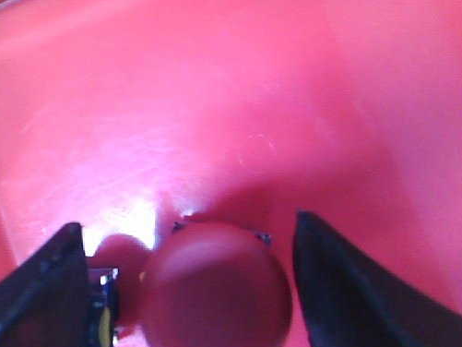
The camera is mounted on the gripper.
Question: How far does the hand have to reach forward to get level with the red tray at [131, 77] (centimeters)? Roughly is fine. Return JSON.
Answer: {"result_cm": 10}

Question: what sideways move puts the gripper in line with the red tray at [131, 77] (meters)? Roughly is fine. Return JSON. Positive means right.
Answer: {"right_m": -0.03}

